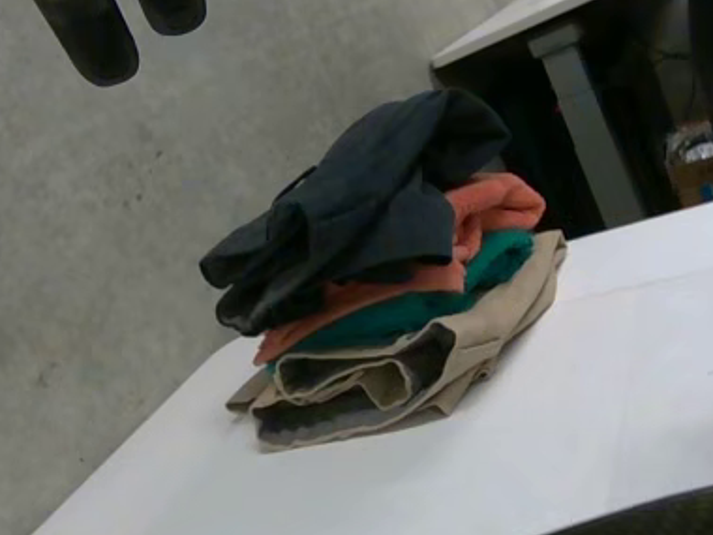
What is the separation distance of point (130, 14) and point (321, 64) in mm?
423

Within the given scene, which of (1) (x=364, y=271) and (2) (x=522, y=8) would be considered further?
(2) (x=522, y=8)

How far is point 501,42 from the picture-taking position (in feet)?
5.664

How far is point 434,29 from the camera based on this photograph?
1.772m

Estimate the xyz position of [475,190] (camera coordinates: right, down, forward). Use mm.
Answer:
(94, -61, 574)

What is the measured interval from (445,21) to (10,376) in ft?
4.765

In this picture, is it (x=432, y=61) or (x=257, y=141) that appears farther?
(x=432, y=61)

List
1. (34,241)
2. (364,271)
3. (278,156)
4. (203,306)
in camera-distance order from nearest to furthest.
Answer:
(364,271), (34,241), (203,306), (278,156)

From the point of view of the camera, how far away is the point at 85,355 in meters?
0.783

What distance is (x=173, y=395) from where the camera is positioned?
85.2 centimetres

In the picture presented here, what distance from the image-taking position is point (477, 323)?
0.510m

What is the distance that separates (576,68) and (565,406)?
4.324ft

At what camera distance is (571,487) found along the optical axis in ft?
1.290

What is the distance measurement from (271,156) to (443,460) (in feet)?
2.414

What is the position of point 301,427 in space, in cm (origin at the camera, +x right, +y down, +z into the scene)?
(-4.3, 12.4, 58.2)

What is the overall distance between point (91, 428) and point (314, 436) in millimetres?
311

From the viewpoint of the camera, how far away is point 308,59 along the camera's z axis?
4.176 ft

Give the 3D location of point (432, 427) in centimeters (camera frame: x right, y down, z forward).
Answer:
(5.3, 11.1, 51.3)

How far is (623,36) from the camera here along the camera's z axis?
1.784 meters

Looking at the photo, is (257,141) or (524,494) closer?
(524,494)

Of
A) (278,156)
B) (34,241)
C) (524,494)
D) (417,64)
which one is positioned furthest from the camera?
(417,64)

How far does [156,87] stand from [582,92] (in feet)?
3.379

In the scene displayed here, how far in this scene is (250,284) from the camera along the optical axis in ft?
1.816
